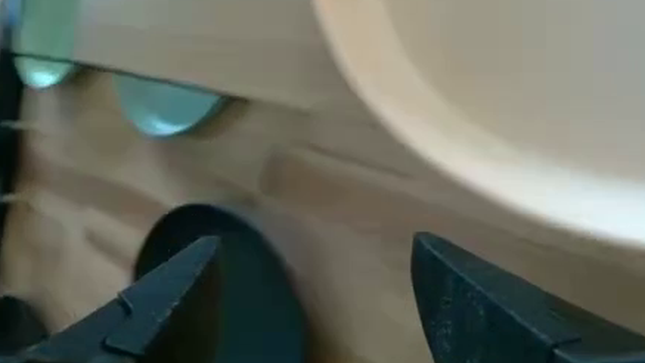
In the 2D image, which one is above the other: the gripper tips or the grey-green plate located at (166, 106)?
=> the grey-green plate located at (166, 106)
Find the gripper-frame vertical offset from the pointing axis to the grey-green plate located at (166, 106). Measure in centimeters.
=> down: 4.8 centimeters
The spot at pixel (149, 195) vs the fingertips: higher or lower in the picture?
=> higher
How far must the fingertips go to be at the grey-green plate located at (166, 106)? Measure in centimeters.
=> 38.3 centimeters
